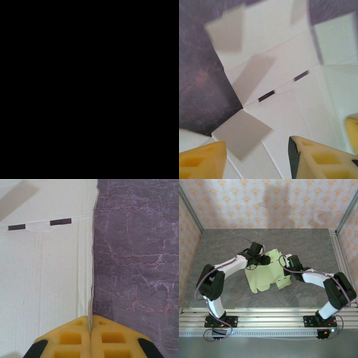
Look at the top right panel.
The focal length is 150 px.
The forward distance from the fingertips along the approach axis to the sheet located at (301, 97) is 7.8 centimetres.
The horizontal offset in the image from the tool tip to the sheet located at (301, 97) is 5.1 centimetres right.
